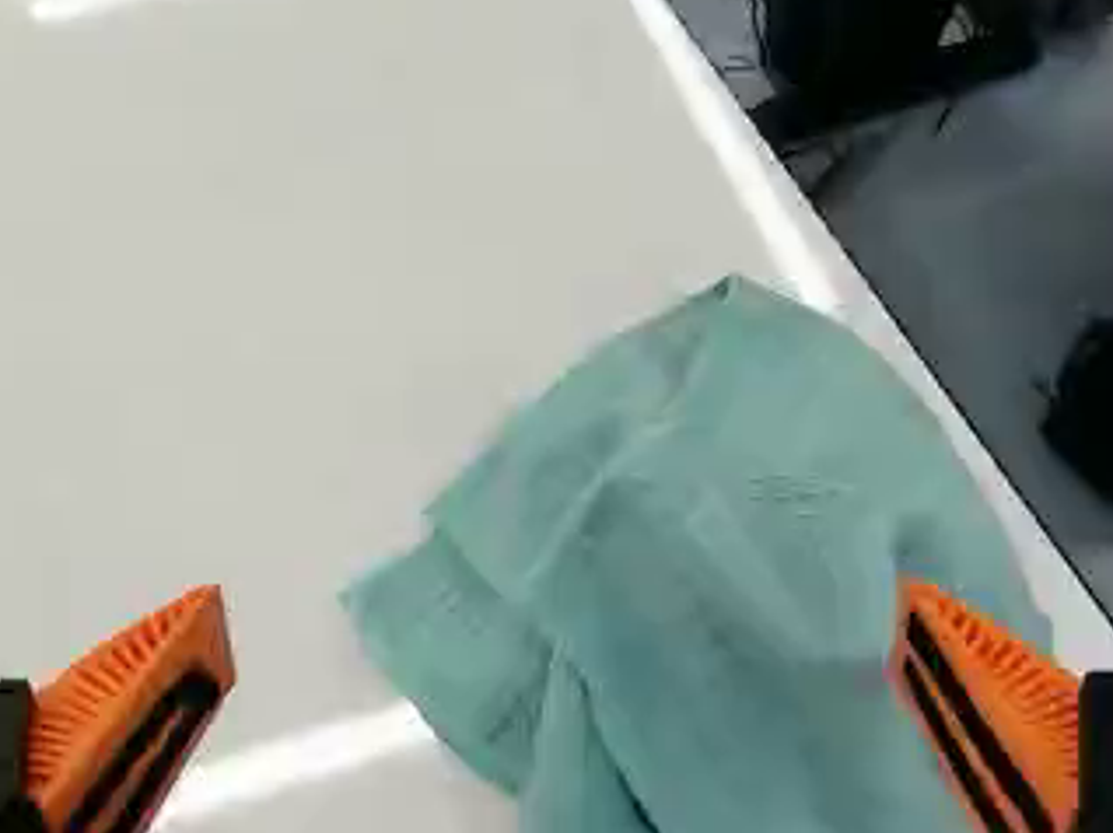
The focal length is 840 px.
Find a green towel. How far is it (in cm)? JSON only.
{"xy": [638, 614], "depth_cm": 20.9}
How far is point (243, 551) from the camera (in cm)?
30.7
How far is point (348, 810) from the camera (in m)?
0.253
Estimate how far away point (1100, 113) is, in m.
1.448
